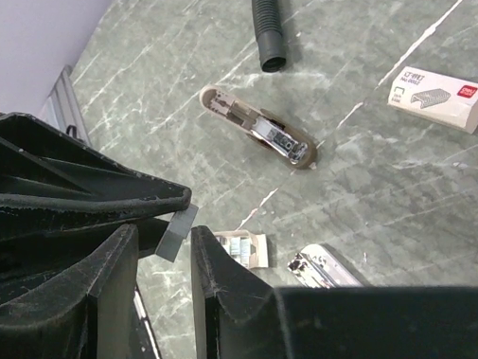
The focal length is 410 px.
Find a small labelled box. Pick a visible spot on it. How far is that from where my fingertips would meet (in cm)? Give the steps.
Where the fingertips would meet: pixel (164, 232), depth ≈ 14.9 cm
Small labelled box: pixel (448, 99), depth ≈ 25.4 cm
Forward = object depth - fingertip depth = 25.4 - 14.9 = 10.5 cm
Right of the fingertips ≈ 17.3 cm
Down from the fingertips ≈ -6.9 cm
Straight-line distance = √(forward² + right² + down²) = √(10.5² + 17.3² + (-6.9)²) = 21.4 cm
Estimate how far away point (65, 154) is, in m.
0.16
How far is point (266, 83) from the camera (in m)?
0.40
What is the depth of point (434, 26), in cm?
29.0
